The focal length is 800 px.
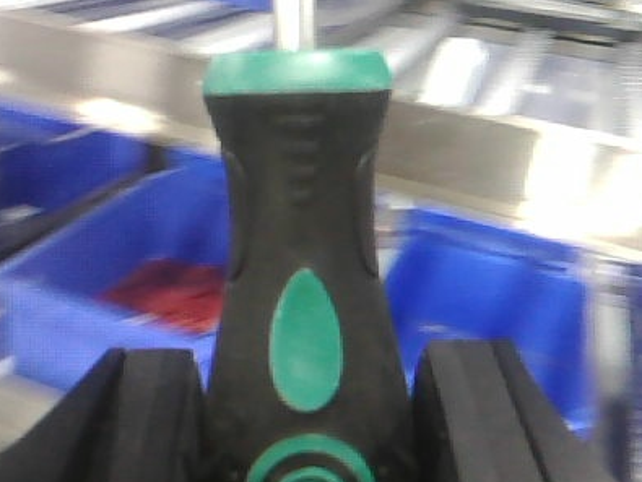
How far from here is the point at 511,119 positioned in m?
0.67

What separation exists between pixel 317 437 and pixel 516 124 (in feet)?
1.97

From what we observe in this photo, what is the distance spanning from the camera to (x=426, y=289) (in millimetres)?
1304

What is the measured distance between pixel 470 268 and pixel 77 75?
734 millimetres

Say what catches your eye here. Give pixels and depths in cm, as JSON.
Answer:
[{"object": "green-and-black screwdriver", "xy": [296, 263], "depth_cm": 10.6}]

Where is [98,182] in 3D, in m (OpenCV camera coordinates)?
(-0.401, -0.105, 1.439)

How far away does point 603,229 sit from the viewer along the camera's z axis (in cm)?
67.5

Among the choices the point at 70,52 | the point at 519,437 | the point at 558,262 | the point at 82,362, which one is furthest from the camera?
the point at 558,262

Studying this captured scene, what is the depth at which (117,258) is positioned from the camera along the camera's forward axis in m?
1.26

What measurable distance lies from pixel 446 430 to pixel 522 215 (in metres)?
0.62

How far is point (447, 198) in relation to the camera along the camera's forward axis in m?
0.70

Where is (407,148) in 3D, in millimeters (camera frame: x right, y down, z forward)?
(76, -81, 698)

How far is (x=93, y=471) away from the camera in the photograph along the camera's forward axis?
8.8 cm

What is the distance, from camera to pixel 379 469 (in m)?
0.10

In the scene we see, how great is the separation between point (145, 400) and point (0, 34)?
2.682 ft

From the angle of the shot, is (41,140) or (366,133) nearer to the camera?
(366,133)

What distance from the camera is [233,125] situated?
0.347 feet

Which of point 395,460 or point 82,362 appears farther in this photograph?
point 82,362
